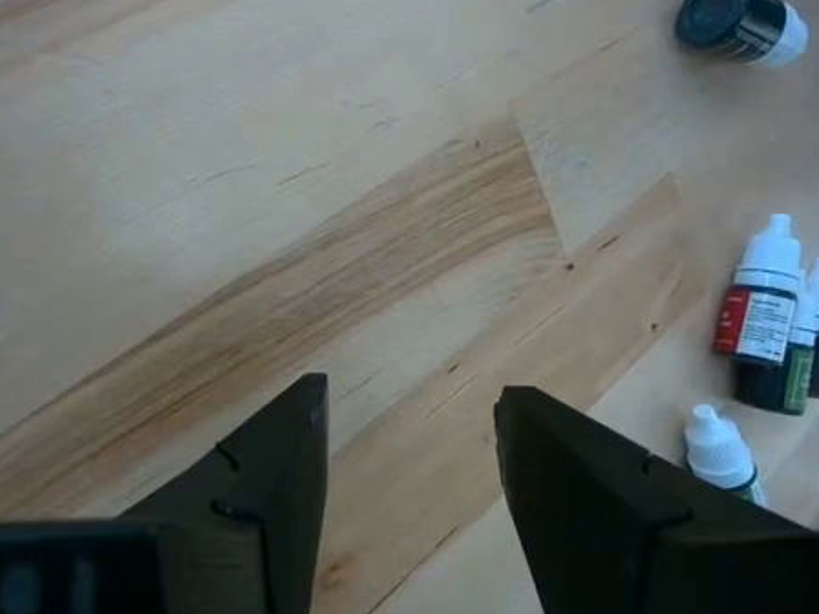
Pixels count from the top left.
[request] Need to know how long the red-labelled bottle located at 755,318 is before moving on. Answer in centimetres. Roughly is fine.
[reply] 5
